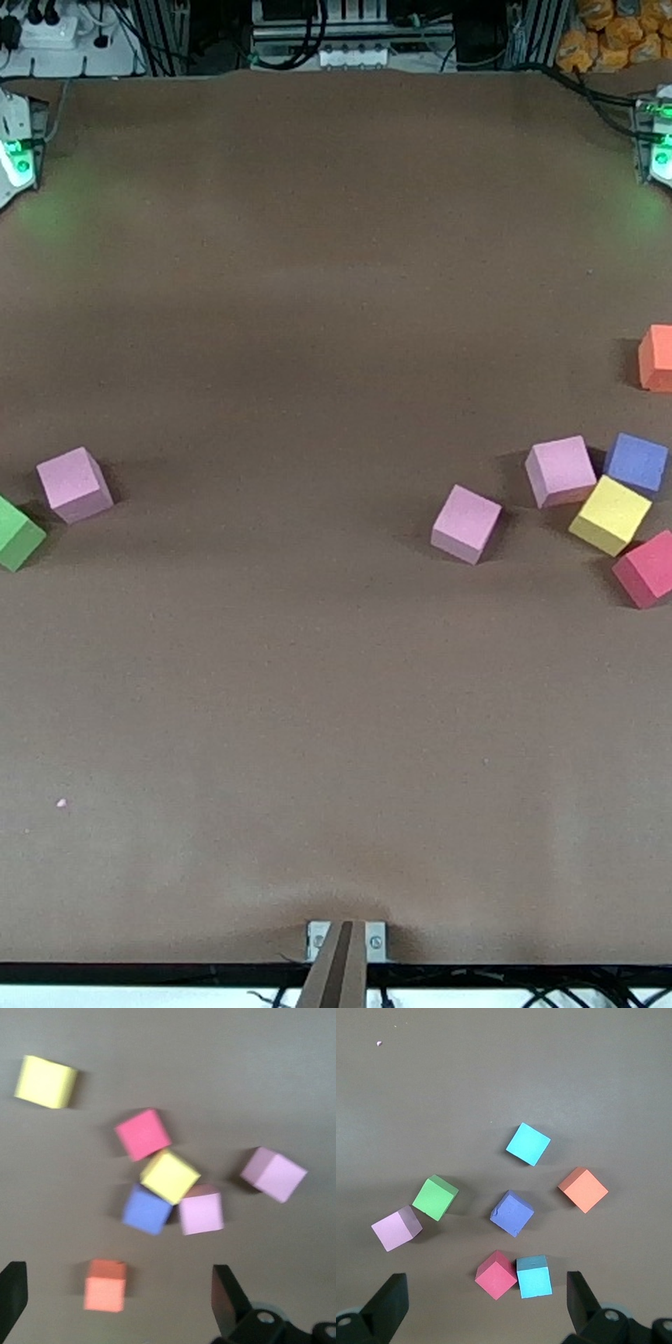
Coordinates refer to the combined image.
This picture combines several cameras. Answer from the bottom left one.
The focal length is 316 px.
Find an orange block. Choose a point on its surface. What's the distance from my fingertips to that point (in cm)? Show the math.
Where the fingertips would meet: pixel (119, 1280), depth ≈ 16.4 cm
Orange block: pixel (106, 1284), depth ≈ 53.1 cm
Ahead = object depth − fingertip depth = 53.1 − 16.4 = 36.7 cm
Right of the fingertips ≈ -4.6 cm
Down from the fingertips ≈ 14.6 cm
Total distance = √(ahead² + right² + down²) = √(36.7² + (-4.6)² + 14.6²) = 39.8 cm
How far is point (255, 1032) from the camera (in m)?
0.50
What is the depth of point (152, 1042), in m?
0.50
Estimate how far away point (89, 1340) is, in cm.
62.4
